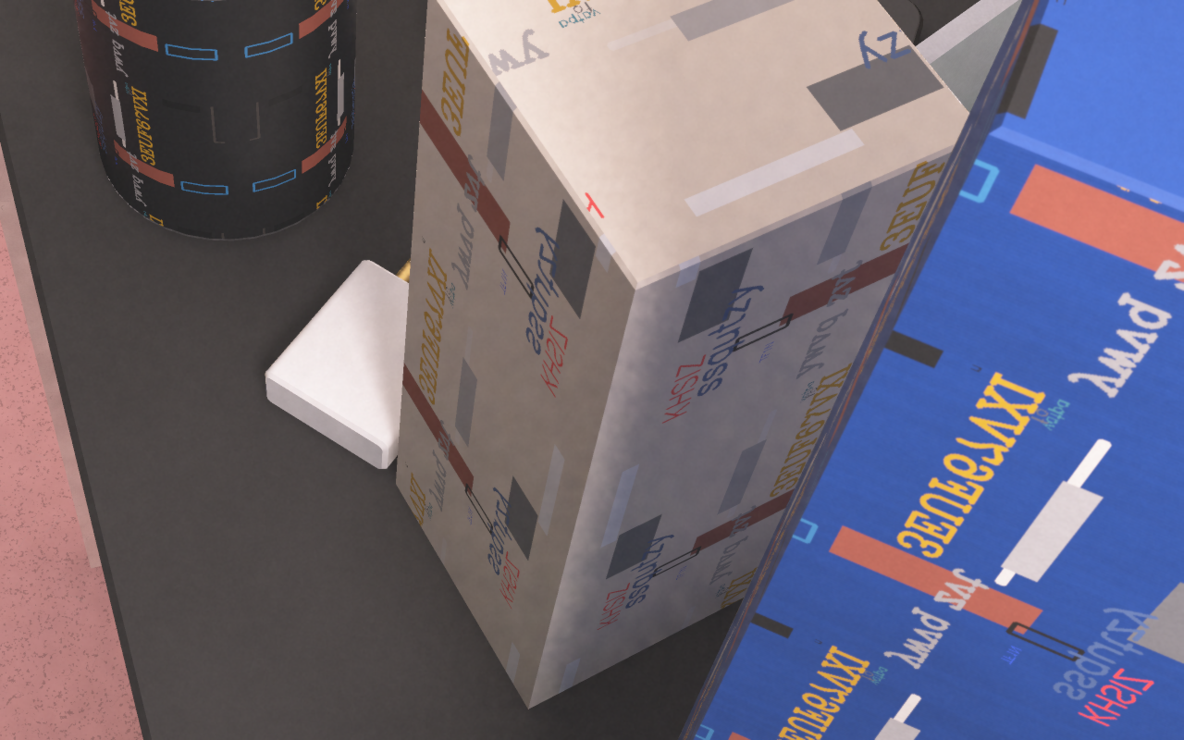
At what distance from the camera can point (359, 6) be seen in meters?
0.588

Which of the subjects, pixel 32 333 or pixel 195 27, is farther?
pixel 32 333

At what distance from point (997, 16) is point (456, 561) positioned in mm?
212

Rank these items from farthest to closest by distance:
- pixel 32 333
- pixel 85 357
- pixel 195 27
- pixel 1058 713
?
pixel 32 333 → pixel 85 357 → pixel 195 27 → pixel 1058 713

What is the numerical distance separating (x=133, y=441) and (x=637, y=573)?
0.153m

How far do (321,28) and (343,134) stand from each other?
5.7 cm

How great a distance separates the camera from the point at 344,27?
1.608 feet

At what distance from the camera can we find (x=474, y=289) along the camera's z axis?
380 mm

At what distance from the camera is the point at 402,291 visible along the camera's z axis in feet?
1.698

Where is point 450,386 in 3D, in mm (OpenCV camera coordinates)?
(-32, 4, 423)

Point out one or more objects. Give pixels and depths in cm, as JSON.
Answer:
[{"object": "box", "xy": [643, 296], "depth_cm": 31.2}]

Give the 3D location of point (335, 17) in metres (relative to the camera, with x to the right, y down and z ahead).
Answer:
(-0.066, -0.091, 0.480)

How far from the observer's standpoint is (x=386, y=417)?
1.630ft

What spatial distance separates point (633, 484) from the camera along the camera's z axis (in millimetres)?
383

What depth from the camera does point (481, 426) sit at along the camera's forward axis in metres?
0.414

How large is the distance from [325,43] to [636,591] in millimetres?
164

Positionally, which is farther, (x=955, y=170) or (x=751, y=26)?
(x=751, y=26)

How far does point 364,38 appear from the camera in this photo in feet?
1.909
